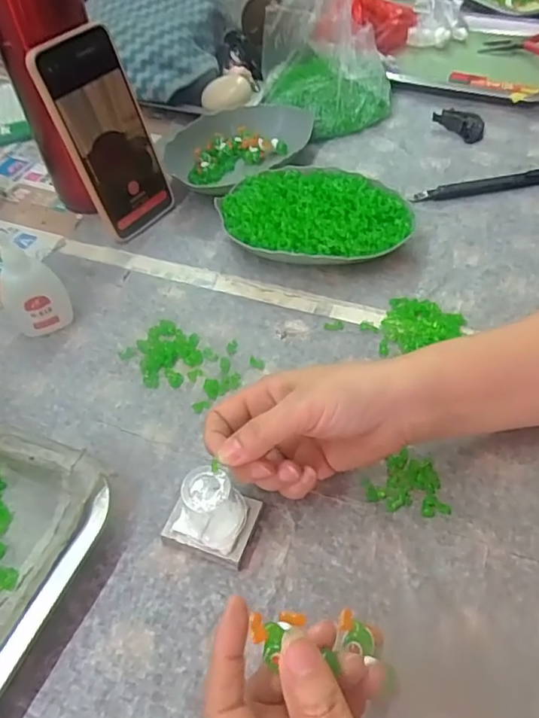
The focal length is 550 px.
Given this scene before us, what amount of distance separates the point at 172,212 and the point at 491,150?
330mm

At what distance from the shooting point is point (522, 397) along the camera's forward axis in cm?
31.9

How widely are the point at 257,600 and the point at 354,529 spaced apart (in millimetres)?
69

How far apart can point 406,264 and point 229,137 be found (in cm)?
24.9

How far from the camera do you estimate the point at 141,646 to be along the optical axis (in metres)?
0.29

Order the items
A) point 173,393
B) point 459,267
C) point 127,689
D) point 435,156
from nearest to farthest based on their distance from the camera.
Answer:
point 127,689, point 173,393, point 459,267, point 435,156

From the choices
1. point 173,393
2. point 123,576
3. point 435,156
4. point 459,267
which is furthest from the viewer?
point 435,156

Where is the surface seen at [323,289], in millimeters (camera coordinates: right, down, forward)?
(45, -58, 457)

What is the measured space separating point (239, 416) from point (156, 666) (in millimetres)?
138

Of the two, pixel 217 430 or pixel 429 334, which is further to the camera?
pixel 429 334

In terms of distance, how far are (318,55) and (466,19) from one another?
24.2cm

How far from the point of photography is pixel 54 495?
1.127 ft

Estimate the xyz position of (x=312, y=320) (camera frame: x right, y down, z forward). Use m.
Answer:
(0.034, -0.030, 0.435)

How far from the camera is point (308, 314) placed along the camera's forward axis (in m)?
0.44

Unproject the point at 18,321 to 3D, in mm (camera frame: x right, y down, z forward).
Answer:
(-197, -29, 431)

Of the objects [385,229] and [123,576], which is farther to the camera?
[385,229]

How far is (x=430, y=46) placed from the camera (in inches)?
27.81

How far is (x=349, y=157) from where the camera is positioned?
1.877 feet

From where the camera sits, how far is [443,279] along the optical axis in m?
0.45

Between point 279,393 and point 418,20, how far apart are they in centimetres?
62.9

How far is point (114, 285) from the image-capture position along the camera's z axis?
47.3cm

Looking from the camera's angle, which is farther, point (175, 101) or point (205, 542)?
point (175, 101)

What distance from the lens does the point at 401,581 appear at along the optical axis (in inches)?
12.00
